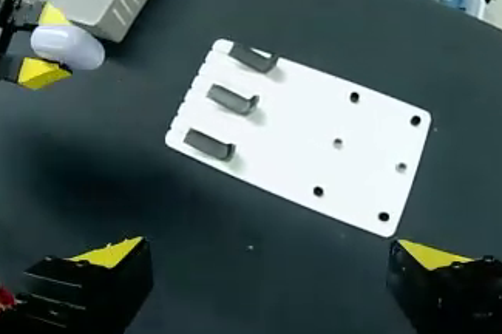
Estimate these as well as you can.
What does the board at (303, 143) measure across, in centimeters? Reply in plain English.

About 15.9 cm, judging by the image.

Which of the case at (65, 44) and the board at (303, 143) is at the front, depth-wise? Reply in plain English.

The case.

